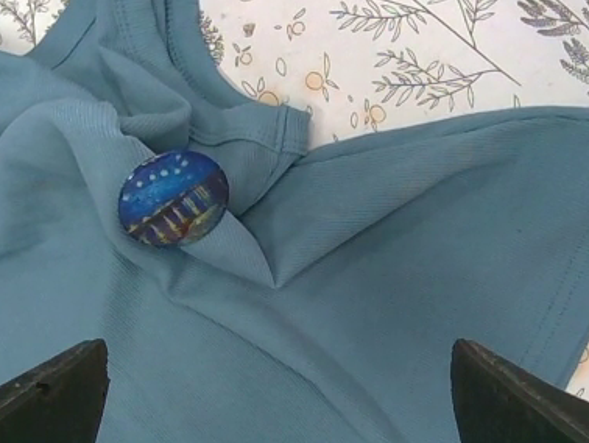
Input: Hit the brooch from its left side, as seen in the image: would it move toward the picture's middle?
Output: Yes
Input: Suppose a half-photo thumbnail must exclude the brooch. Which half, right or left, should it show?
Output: Right
